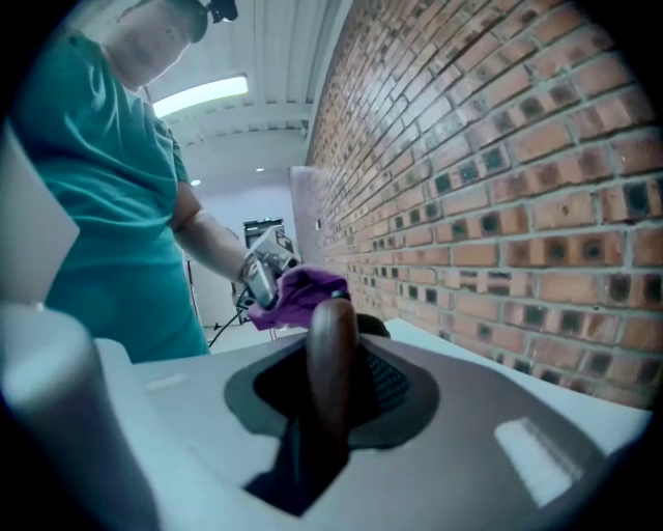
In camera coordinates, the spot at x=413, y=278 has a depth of four hundred eighty-six millimetres.
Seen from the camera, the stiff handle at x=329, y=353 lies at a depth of eighty-two millimetres.
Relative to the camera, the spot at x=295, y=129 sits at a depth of one thousand eight hundred sixty-three millimetres.
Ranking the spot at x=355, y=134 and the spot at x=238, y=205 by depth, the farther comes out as the spot at x=238, y=205.
